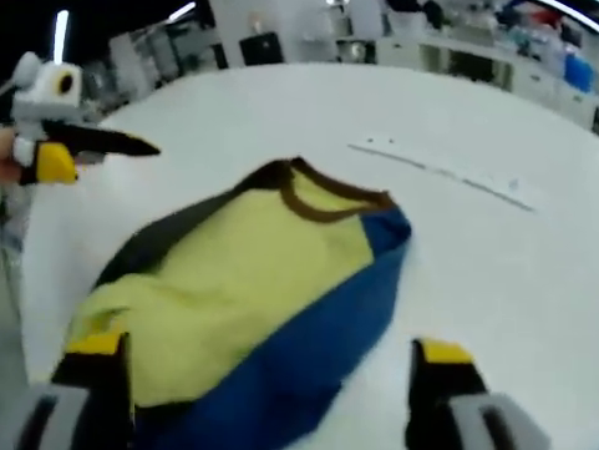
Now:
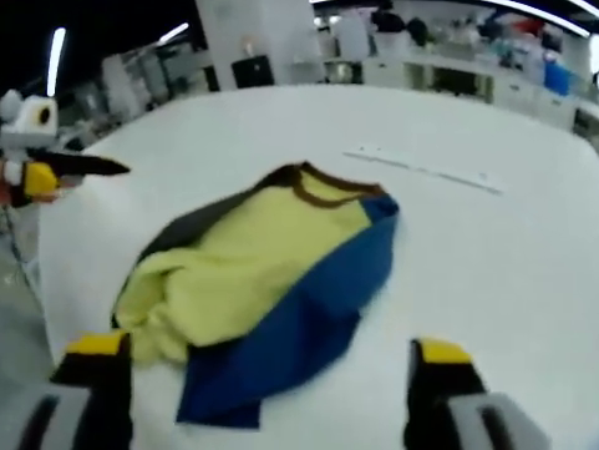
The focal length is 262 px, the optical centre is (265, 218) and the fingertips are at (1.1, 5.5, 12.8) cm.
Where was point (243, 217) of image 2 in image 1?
[217, 231]
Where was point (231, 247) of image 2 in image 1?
[198, 273]
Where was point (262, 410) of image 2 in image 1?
out of view
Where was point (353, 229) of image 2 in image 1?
[350, 259]
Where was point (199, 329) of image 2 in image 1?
[149, 385]
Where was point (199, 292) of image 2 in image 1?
[154, 335]
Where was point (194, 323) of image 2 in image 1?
[143, 377]
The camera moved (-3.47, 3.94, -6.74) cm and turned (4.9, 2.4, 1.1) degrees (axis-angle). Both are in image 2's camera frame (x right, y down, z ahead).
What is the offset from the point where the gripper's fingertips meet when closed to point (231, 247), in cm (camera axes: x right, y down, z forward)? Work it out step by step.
Same point in image 1: (198, 273)
Lens distortion: small
With the camera's turn undone = (198, 273) rotated by (-4.9, -2.4, -1.1) degrees = (186, 299)
Parallax in y = 299 - 247 = 52 px
Pixels from centre = 299 - 218 = 81 px
Depth = (focal length · move down - pixels from centre · move ahead) / parallax = (262 · 3.94 - 81 · (-6.74)) / 52 = (1032.28 - (-545.94)) / 52 = 1578.22 / 52 = 30.4 cm
Right of the camera = (x - centre x) · depth / focal length = (231 - 265) · 30.4 / 262 = -3.9 cm
Down from the camera = (y - centre y) · depth / focal length = (247 - 218) · 30.4 / 262 = 3.4 cm
Offset = (right, down, depth) - fingertips = (-3.9, 3.4, 30.4) - (1.1, 5.5, 12.8) = (-5.0, -2.1, 17.6) cm
Would closing now pinch that exact spot? no
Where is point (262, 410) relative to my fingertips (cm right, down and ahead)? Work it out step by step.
Same point in image 1: out of view, so can't triangulate
Estimated depth ≈ 16.2 cm
Right of the camera ≈ -0.3 cm
Down from the camera ≈ 14.8 cm
Offset = (right, down, depth) - fingertips = (-0.3, 14.8, 16.2) - (1.1, 5.5, 12.8) = (-1.4, 9.3, 3.4) cm
Would closing now pinch that exact spot? no
